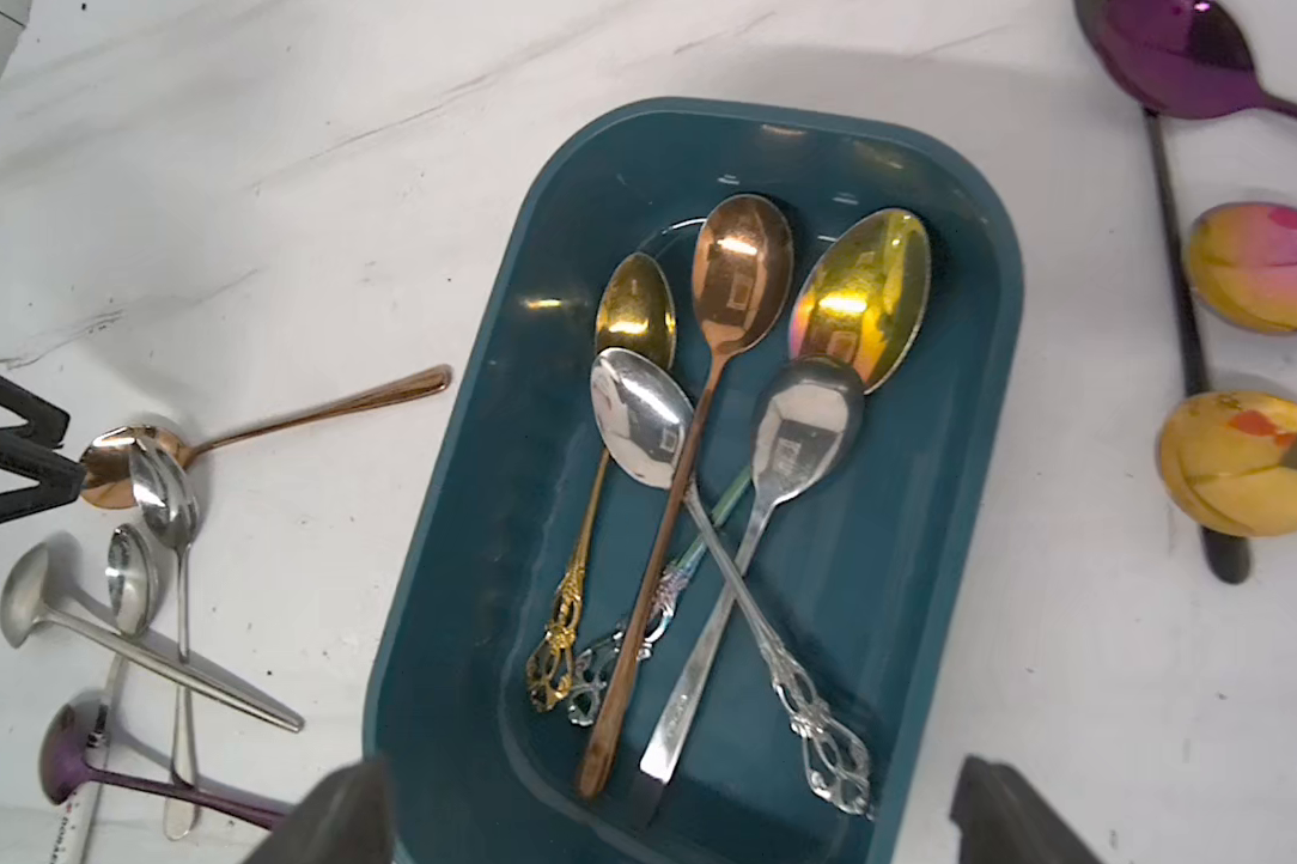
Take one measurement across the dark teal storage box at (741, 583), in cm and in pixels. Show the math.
Real size ≈ 16.5 cm
Endpoints: (422, 505), (946, 634)
Apparent size = √((946 − 422)² + (634 − 505)²) = 540 px
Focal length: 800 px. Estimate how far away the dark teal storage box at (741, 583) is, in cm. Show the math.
Depth = focal length × real size / apparent size = 800 × 16.5 / 540 = 24.4 cm
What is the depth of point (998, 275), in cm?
21.9
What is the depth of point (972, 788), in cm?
9.5
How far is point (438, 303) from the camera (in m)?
0.368
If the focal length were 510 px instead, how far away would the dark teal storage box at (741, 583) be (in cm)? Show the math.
Depth = focal length × real size / apparent size = 510 × 16.5 / 540 = 15.6 cm
